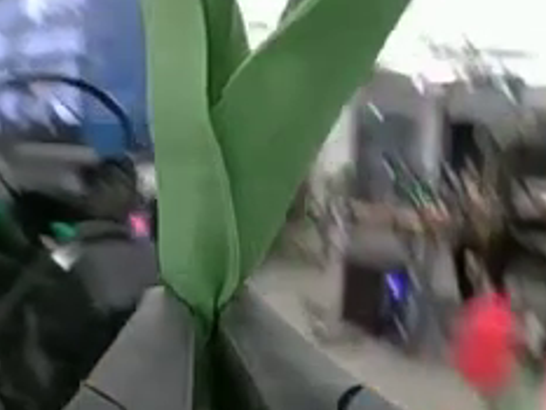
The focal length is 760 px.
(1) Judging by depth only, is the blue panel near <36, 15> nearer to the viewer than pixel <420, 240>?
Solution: Yes
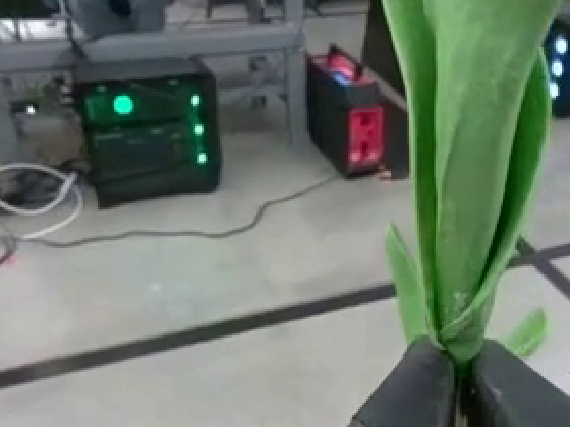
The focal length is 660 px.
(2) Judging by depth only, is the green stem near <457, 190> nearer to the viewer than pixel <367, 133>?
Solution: Yes
